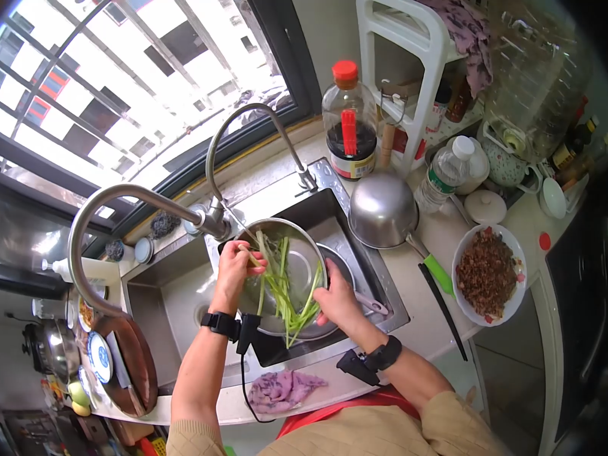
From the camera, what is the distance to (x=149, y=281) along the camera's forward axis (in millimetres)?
693

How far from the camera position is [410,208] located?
39.0cm

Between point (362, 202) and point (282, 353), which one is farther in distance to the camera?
point (282, 353)

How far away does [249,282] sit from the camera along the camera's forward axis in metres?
0.508

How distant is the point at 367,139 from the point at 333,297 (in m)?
0.293

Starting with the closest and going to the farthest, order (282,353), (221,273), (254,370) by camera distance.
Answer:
(221,273)
(254,370)
(282,353)

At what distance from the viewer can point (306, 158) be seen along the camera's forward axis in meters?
0.552

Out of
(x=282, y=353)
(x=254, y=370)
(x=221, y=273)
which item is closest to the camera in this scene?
(x=221, y=273)

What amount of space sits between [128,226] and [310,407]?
2.224ft

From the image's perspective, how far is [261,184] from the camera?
554 millimetres

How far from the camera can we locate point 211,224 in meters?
0.498

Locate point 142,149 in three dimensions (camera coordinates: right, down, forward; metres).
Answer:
(-0.582, -0.294, 0.668)

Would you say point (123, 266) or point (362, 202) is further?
point (123, 266)

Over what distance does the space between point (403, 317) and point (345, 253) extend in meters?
0.265

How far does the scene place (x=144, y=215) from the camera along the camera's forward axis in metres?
0.545

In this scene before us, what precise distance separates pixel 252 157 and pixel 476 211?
0.527 metres

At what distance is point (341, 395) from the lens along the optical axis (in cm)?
38.0

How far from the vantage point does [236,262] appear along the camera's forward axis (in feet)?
1.304

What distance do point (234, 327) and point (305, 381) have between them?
20.1 centimetres

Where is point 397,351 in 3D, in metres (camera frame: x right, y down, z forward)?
(0.141, 0.181, 0.291)

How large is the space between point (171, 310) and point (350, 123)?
790 mm

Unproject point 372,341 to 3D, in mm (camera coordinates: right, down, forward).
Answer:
(103, 166, 304)
